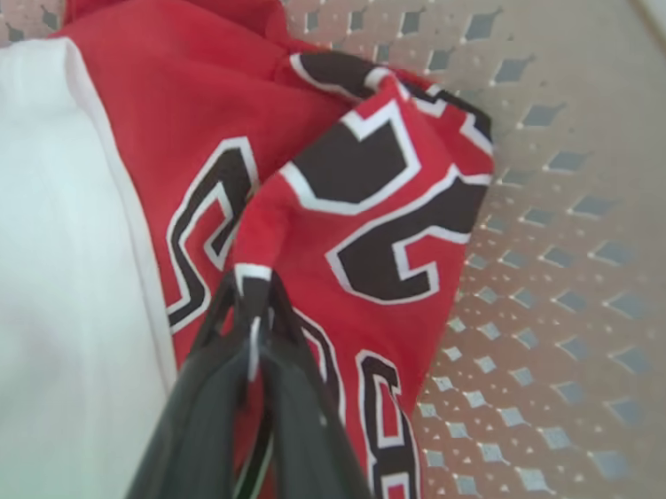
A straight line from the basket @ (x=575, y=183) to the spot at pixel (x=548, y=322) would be 4 centimeters long.
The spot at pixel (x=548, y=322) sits 13 centimeters from the camera.
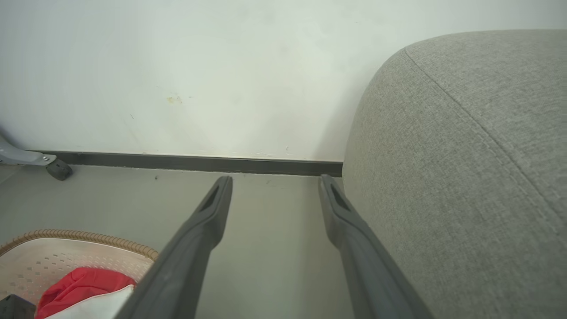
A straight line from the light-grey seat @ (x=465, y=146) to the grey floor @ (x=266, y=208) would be 40 centimeters long.
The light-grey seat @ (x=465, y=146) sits 13 centimeters from the camera.
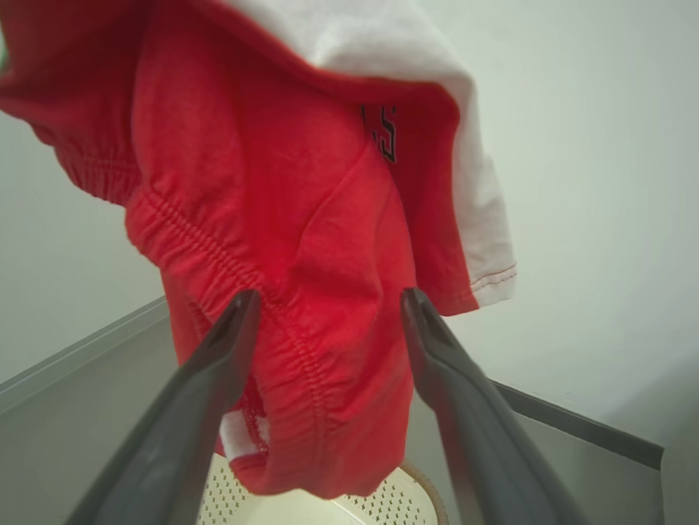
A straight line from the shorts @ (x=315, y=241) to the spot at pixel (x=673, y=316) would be 54 centimeters long.
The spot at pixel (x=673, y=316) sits 45 centimeters from the camera.
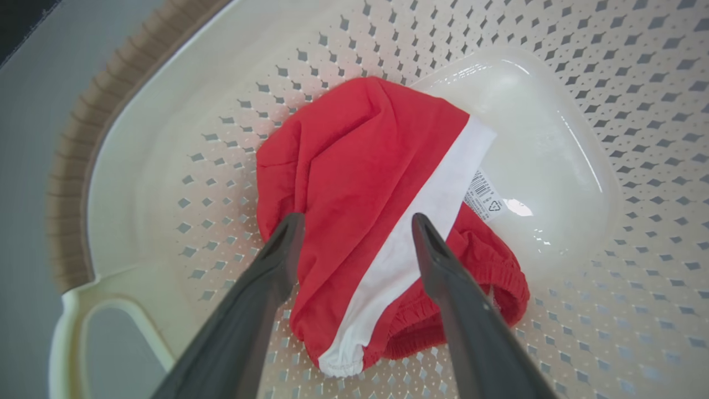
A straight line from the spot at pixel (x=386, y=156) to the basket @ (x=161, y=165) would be 12 centimeters long.
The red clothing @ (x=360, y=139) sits 16 centimeters from the camera.
